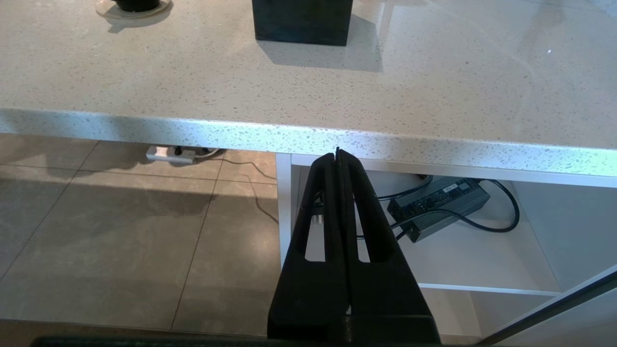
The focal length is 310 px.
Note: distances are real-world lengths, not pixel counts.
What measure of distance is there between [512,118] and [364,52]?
7.21 inches

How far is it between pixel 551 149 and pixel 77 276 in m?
1.482

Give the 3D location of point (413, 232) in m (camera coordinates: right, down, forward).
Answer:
(0.219, 0.124, 0.649)

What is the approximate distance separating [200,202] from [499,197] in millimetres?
1135

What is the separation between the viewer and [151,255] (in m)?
1.237

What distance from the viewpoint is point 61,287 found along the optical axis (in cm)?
115.3

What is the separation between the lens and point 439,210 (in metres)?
0.653

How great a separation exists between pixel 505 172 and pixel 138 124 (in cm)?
39.9

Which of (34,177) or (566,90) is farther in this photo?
(34,177)

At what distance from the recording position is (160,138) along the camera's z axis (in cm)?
32.7

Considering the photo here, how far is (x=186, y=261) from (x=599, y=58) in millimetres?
1294

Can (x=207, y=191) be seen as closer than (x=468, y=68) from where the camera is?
No

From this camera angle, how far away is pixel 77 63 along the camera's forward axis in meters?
0.350

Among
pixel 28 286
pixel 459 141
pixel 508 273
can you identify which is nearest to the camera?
pixel 459 141

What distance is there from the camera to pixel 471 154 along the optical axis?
1.071 ft

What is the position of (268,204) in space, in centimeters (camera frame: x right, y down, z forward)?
(-18.0, 13.6, 139.8)

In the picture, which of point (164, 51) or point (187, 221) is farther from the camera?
point (187, 221)

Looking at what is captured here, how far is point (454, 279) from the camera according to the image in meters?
0.651

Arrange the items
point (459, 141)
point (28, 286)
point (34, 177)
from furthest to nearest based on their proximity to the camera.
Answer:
1. point (34, 177)
2. point (28, 286)
3. point (459, 141)

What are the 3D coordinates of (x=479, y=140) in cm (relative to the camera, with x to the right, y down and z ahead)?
(17.3, -3.3, 31.3)

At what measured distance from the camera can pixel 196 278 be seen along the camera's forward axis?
3.903 feet

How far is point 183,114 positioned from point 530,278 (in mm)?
750

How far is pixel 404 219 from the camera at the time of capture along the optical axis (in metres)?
0.646
